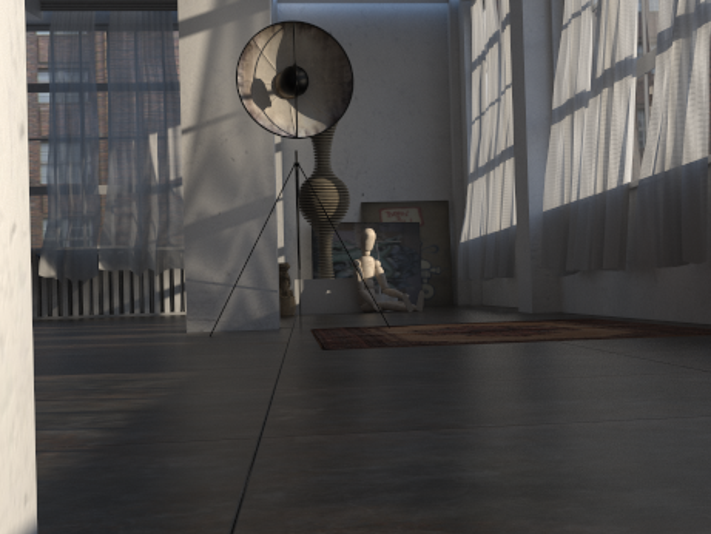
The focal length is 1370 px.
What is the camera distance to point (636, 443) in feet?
6.50

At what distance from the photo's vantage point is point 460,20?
57.3 feet

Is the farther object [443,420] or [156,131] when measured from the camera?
[156,131]

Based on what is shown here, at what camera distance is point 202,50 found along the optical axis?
9033 mm

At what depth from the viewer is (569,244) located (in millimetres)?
9752

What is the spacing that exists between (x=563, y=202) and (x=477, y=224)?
16.0 ft

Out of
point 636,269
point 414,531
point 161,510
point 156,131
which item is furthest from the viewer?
point 156,131

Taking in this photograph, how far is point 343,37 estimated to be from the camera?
59.1 feet

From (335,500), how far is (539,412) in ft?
3.33

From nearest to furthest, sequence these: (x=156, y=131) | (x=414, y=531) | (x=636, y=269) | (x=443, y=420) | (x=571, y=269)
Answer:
(x=414, y=531) < (x=443, y=420) < (x=636, y=269) < (x=571, y=269) < (x=156, y=131)

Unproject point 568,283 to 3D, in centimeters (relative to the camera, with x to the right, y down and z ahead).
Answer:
(169, 13, 1078)

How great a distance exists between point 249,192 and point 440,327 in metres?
1.88

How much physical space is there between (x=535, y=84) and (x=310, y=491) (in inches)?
387

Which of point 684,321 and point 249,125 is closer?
point 684,321

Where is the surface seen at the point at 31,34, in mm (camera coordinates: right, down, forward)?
(-4065, -2940, 17839)

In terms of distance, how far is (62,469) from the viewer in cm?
199

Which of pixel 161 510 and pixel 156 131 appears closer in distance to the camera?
pixel 161 510

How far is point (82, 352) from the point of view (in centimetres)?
627

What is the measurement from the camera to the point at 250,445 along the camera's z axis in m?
2.19

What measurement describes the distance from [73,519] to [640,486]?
0.64m

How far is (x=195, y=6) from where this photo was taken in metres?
9.04

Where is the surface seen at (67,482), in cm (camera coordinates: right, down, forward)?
(-37, 28, 185)

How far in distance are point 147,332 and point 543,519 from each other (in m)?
8.13
